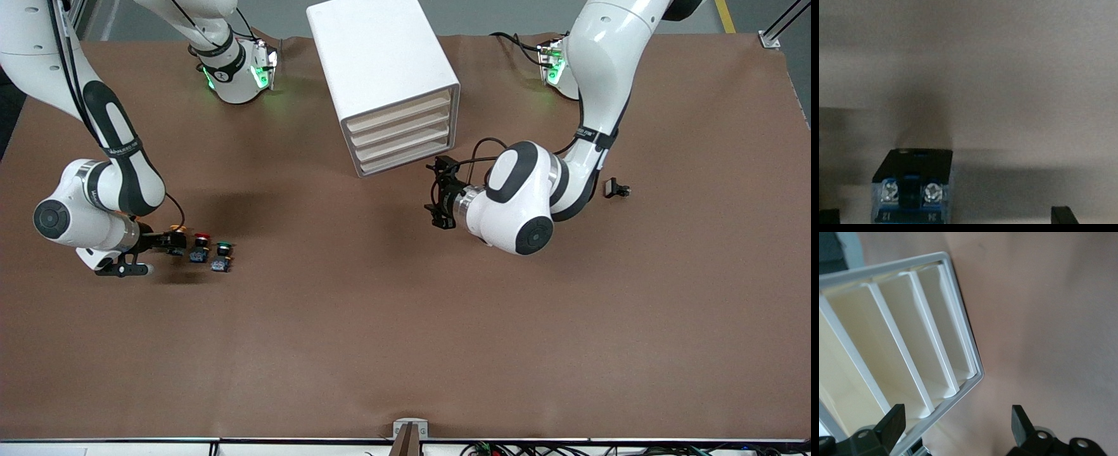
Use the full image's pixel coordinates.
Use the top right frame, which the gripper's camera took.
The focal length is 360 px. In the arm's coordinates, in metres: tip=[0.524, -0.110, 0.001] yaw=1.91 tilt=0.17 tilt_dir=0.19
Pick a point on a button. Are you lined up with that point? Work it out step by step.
Button: at (912, 218)
Going straight down, the gripper lands at: (945, 214)
Error right in the image ~ -0.011 m
Error up in the image ~ 0.014 m
Image right, in the arm's axes = (cos(yaw), sin(yaw)) = (cos(1.91), sin(1.91)) = (-0.333, 0.943)
Image up, in the arm's axes = (-sin(yaw), cos(yaw)) = (-0.943, -0.333)
Move = error right * image right + error up * image up = -0.011 * (-0.333, 0.943) + 0.014 * (-0.943, -0.333) = (-0.010, -0.015) m
New position = tip + move = (0.524, -0.110) + (-0.010, -0.015) = (0.514, -0.125) m
Distance to move = sqrt((-0.010)**2 + (-0.015)**2) = 0.018 m
Lined up (within 0.02 m)? 0.018 < 0.02, so yes
